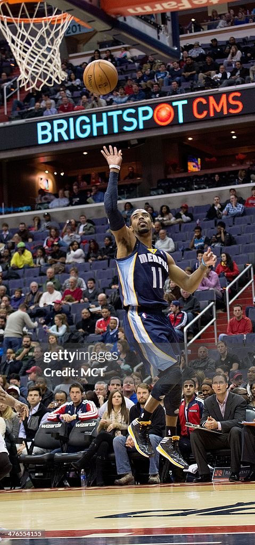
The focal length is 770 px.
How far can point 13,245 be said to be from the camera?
69.2ft

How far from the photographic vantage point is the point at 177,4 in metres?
7.83

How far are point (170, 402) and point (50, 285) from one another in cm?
1119

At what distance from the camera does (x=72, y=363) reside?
12.5 m

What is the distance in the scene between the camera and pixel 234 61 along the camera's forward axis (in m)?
22.5

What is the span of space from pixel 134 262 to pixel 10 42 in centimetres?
662

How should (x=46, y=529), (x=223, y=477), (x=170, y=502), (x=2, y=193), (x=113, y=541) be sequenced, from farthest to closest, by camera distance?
(x=2, y=193)
(x=223, y=477)
(x=170, y=502)
(x=46, y=529)
(x=113, y=541)

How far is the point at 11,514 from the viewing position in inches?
249

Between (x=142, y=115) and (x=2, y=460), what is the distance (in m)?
17.8

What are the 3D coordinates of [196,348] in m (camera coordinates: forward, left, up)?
(11.42, -1.03, -1.13)

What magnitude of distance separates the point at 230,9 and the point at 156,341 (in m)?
26.5

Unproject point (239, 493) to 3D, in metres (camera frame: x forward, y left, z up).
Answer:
(7.10, -1.04, -2.04)

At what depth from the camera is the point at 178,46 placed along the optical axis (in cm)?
891

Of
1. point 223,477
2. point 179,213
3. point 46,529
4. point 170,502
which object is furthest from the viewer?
point 179,213

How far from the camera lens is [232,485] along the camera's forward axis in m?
8.16

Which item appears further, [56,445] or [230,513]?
[56,445]

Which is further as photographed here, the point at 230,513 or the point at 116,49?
the point at 116,49

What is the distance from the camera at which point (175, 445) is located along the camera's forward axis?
6.55m

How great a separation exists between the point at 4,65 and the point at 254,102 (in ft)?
36.9

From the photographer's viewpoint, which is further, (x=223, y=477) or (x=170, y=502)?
(x=223, y=477)

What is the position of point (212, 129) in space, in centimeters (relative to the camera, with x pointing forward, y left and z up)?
(2341, -259, 436)

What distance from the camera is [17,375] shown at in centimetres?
1352

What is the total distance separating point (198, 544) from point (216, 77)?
19.7 metres
